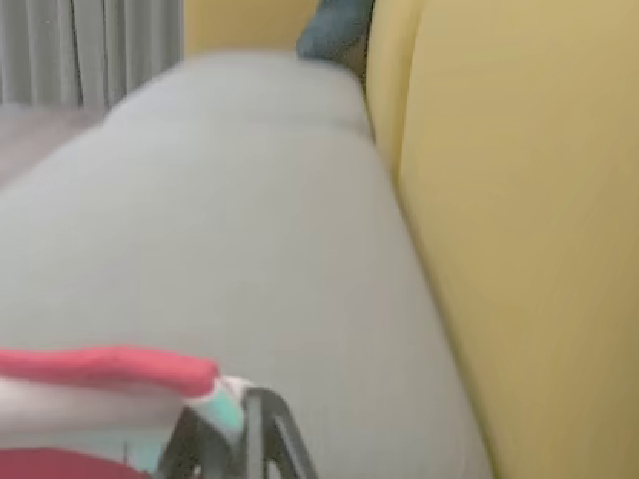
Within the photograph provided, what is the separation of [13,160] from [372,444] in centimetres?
239.4

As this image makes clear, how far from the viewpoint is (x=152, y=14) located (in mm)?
3557

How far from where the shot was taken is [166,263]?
0.700 meters

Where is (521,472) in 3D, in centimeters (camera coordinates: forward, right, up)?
(51.0, 13.5, -15.7)

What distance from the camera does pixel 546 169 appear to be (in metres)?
0.553

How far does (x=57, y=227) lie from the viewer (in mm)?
784

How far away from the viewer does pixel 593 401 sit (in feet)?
1.406

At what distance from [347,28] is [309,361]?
181.0 cm

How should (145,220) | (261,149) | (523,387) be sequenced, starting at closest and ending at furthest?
(523,387) < (145,220) < (261,149)

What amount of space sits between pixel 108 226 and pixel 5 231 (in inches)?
4.23

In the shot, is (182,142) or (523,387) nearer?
(523,387)

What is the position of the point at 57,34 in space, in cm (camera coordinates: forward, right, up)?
(355.1, -121.4, 94.5)

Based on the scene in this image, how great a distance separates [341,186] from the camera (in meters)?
1.036

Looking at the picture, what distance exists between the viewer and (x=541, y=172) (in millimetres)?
559

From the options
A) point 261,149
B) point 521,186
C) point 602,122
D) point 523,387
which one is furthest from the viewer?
point 261,149

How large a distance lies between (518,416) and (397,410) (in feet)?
0.275

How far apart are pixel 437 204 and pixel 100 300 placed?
1.583 ft

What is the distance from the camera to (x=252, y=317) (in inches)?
24.23

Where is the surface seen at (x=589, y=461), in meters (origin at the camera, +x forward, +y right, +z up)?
(0.432, 0.151, -0.125)

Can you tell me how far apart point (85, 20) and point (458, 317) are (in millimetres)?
3227

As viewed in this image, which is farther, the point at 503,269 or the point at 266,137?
the point at 266,137

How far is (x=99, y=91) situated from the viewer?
11.956 feet
